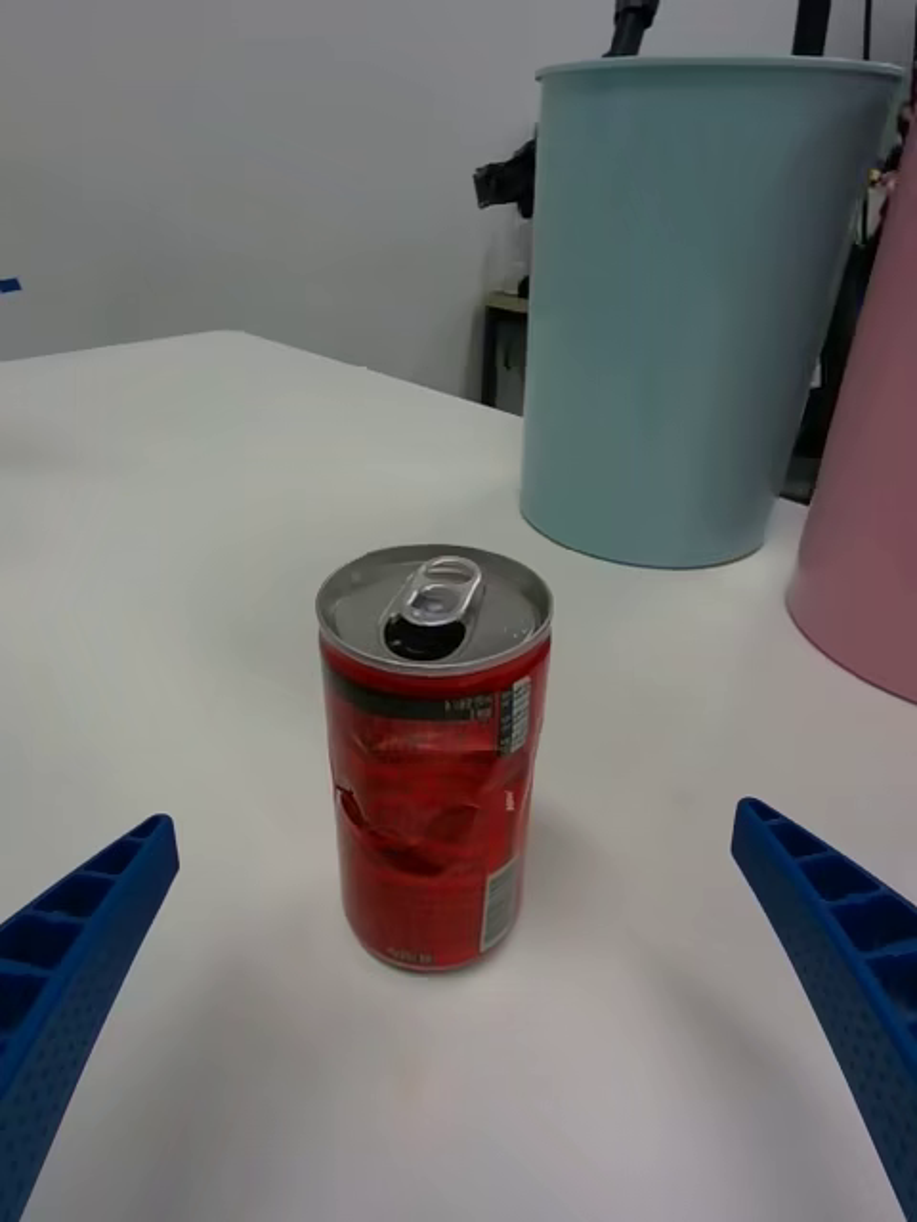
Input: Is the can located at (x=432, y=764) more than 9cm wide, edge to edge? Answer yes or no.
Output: no
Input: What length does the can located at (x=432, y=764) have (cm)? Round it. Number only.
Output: 11
